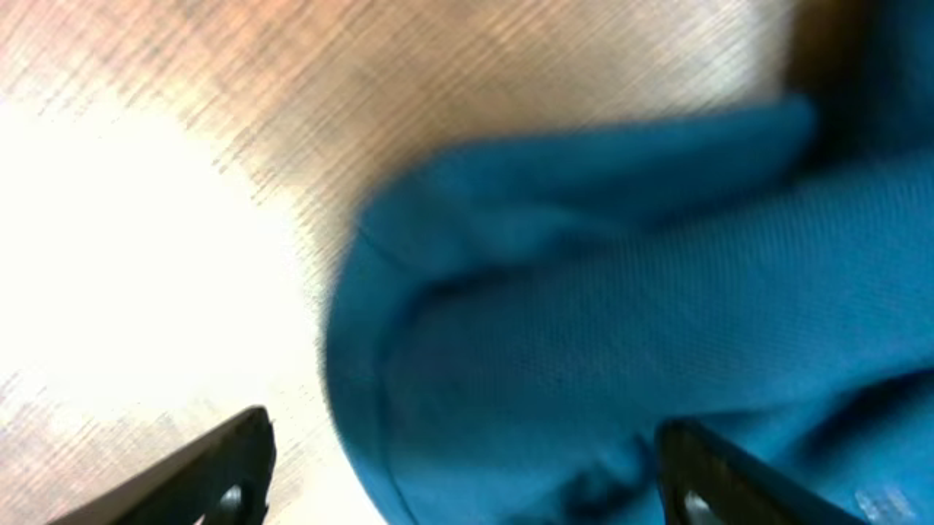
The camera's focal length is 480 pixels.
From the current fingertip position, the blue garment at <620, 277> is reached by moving 35mm to the right, 23mm up and 23mm forward.
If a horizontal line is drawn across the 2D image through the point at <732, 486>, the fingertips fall above it.
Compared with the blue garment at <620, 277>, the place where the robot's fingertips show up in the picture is lower.
